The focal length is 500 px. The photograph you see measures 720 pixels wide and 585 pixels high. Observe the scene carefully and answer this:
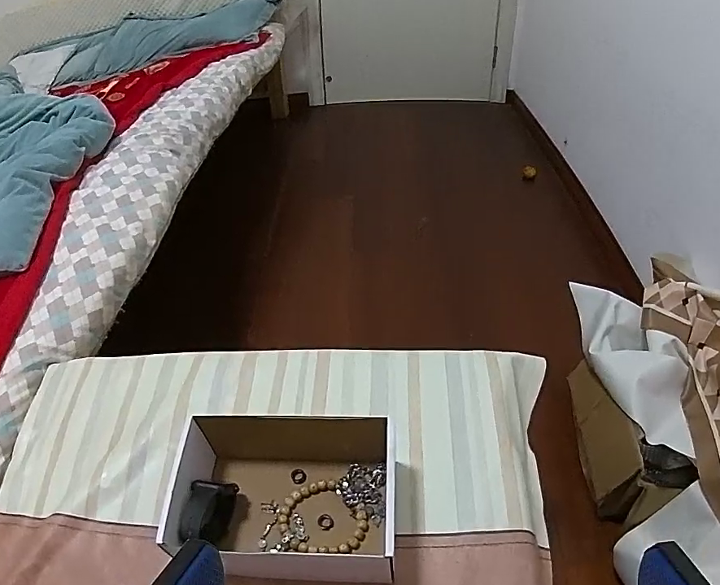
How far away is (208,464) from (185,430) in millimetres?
56

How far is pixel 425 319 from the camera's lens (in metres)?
1.206

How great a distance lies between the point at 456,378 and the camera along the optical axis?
0.509m

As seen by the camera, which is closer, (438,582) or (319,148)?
(438,582)

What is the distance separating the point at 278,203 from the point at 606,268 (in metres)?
1.050

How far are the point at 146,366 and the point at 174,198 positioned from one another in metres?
0.458

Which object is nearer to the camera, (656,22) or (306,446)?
(306,446)

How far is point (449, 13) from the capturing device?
2022mm

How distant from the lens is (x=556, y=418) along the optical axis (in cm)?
96.5

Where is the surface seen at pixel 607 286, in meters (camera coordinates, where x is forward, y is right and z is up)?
(1.275, 0.677, 0.038)

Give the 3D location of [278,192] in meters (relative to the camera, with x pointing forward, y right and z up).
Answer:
(1.711, -0.284, 0.352)

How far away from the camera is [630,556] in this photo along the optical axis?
62.7 centimetres

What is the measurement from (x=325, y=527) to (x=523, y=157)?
1.771m

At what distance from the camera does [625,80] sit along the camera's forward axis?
1.144 m

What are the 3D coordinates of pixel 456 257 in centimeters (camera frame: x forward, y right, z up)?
(138.4, 26.6, 10.1)

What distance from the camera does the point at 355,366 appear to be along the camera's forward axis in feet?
1.737

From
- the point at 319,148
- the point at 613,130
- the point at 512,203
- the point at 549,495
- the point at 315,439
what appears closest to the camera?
the point at 315,439

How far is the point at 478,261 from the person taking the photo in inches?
53.82

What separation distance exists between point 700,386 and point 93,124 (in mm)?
1284

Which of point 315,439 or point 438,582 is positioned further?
point 315,439

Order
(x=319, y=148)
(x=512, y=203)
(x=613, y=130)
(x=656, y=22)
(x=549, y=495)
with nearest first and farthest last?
(x=549, y=495) → (x=656, y=22) → (x=613, y=130) → (x=512, y=203) → (x=319, y=148)

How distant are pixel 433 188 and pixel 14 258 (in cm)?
131.6

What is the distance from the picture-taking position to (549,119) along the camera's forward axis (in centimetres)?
180.5
